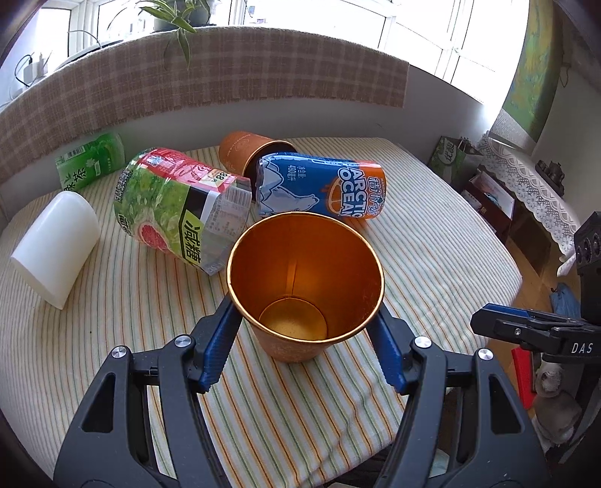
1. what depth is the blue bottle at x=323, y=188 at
201 mm
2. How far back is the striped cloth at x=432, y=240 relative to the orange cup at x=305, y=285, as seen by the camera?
100 mm
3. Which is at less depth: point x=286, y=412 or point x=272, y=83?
point x=286, y=412
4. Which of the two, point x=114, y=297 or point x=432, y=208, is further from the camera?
point x=432, y=208
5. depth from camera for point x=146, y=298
152 mm
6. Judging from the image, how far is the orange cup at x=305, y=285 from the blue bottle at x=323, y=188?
92 mm
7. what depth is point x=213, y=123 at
325 mm
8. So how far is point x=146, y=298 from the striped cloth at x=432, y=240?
307 mm
